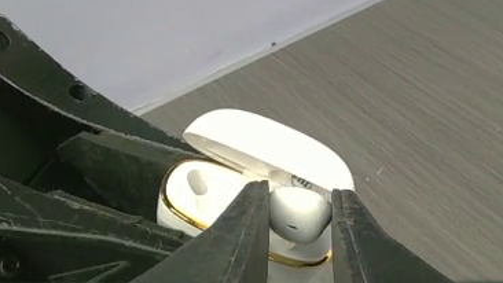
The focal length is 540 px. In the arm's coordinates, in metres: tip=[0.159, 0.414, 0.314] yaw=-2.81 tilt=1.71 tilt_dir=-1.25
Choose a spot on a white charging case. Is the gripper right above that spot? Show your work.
White charging case: pixel (253, 147)
Where the gripper would land: (298, 204)
Error right in the image ≈ -0.012 m
Error up in the image ≈ 0.014 m
Image right, in the arm's axes = (cos(yaw), sin(yaw)) = (cos(-2.81), sin(-2.81)) = (-0.946, -0.326)
Image up, in the arm's axes = (-sin(yaw), cos(yaw)) = (0.326, -0.946)
Move = error right * image right + error up * image up = -0.012 * (-0.946, -0.326) + 0.014 * (0.326, -0.946) = (0.016, -0.009) m
Target = tip + move = (0.159, 0.414) + (0.016, -0.009) = (0.175, 0.405) m
Length of the move = sqrt(0.016^2 + (-0.009)^2) = 0.018 m
Lined up (within 0.02 m)? 0.018 < 0.02, so yes
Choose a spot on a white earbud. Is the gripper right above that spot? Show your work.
White earbud: pixel (298, 209)
Where the gripper would land: (298, 204)
Error right in the image ≈ 0.001 m
Error up in the image ≈ -0.004 m
Image right, in the arm's axes = (cos(yaw), sin(yaw)) = (cos(-2.81), sin(-2.81)) = (-0.946, -0.326)
Image up, in the arm's axes = (-sin(yaw), cos(yaw)) = (0.326, -0.946)
Move = error right * image right + error up * image up = 0.001 * (-0.946, -0.326) + (-0.004) * (0.326, -0.946) = (-0.002, 0.003) m
Target = tip + move = (0.159, 0.414) + (-0.002, 0.003) = (0.157, 0.417) m
Length of the move = sqrt((-0.002)^2 + 0.003^2) = 0.004 m
Lined up (within 0.02 m)? 0.004 < 0.02, so yes
